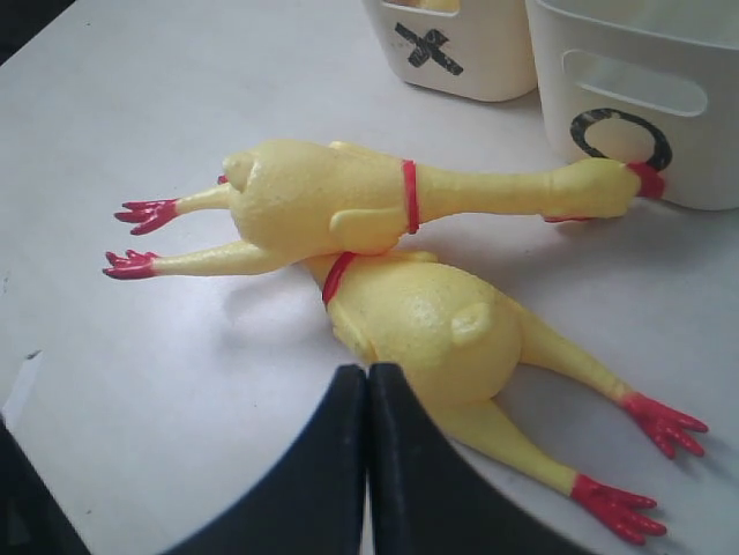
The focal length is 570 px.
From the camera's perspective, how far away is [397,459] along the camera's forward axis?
80mm

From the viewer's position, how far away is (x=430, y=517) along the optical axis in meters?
0.066

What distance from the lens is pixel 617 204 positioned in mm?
359

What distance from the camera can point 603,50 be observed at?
30.2 cm

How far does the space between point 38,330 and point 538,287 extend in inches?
16.67

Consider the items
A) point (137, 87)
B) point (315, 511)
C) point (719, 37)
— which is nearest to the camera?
point (315, 511)

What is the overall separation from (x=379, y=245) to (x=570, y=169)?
128 millimetres

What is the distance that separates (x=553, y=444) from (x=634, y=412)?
1.86 inches

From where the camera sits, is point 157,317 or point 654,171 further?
point 157,317

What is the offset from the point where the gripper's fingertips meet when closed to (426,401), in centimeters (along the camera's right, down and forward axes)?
(3.4, 5.2, 20.4)

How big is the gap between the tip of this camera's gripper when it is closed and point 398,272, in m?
0.226

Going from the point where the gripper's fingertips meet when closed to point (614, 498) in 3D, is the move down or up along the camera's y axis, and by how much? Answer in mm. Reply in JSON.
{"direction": "down", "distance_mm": 94}

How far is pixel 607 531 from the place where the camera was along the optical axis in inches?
11.69

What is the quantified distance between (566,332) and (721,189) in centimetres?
12.5

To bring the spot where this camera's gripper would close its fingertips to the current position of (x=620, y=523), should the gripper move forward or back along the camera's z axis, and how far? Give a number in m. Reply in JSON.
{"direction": "forward", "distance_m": 0.169}

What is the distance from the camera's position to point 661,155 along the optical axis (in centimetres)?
34.2

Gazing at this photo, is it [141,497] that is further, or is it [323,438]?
[141,497]

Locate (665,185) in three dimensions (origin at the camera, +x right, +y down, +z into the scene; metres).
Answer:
(0.188, -0.044, 0.363)

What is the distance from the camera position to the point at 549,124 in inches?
15.85

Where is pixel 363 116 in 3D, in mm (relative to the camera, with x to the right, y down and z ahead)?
(-4, -126, 518)

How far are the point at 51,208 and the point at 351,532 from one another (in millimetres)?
623

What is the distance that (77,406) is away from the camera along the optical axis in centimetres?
44.6

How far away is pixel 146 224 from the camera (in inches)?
16.71

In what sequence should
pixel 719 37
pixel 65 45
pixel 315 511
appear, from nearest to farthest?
pixel 315 511, pixel 719 37, pixel 65 45

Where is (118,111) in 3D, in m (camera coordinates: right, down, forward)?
(-0.281, -0.161, 0.645)

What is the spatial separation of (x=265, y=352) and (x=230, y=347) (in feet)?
0.100

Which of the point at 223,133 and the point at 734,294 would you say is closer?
the point at 734,294
